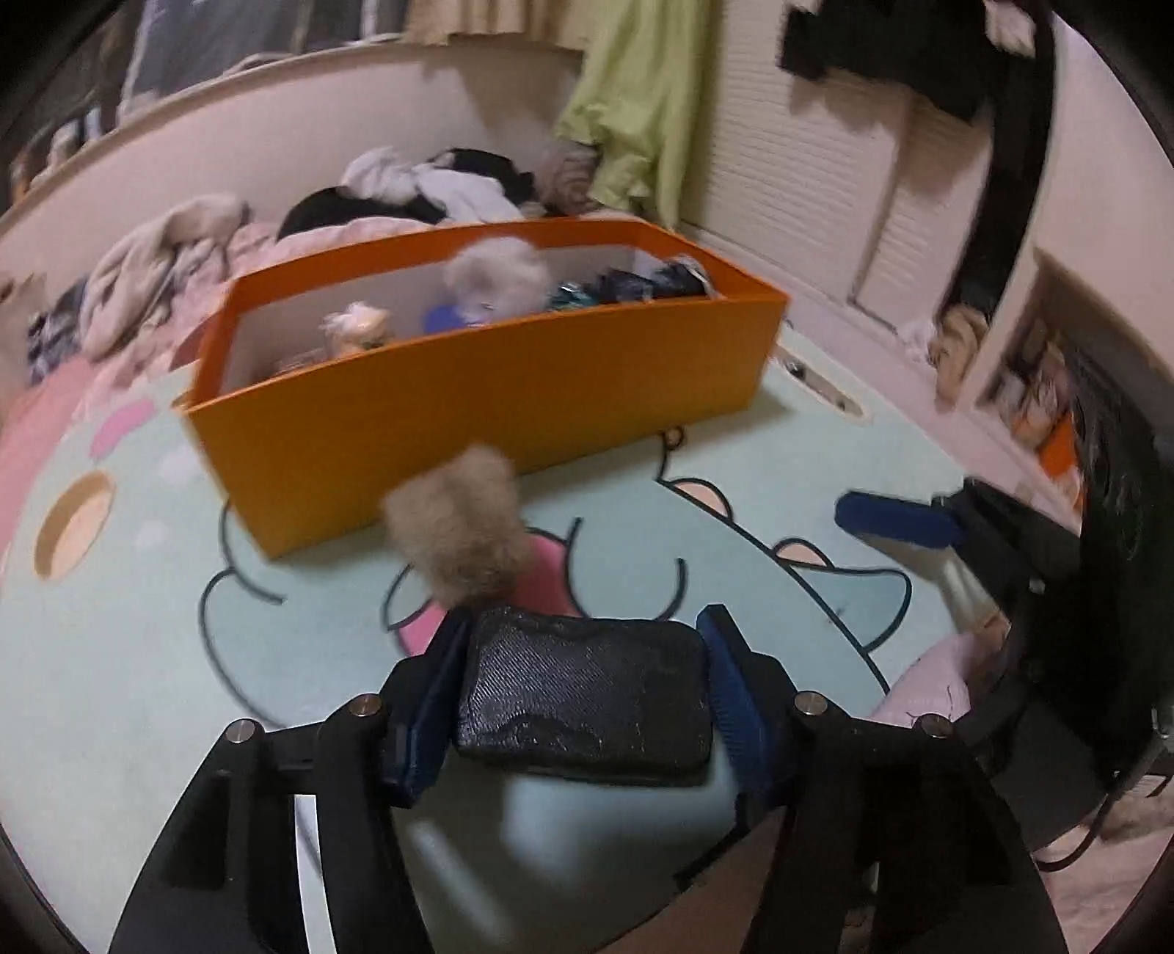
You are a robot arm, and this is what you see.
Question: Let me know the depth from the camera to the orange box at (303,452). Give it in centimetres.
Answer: The camera is 11.4 centimetres from the orange box at (303,452).

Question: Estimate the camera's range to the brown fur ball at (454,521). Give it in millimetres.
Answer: Roughly 101 millimetres from the viewpoint.

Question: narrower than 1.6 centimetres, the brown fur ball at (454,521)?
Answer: No

